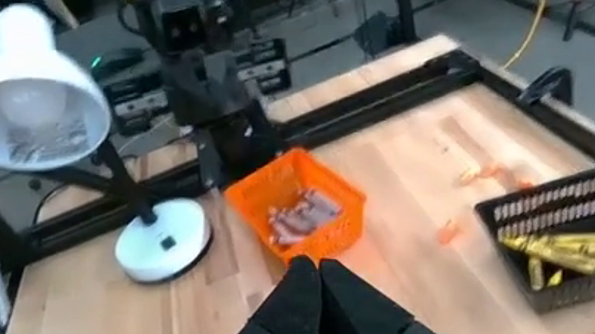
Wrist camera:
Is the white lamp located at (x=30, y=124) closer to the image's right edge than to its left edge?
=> No.
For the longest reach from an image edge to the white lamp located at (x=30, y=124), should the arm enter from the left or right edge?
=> Right.
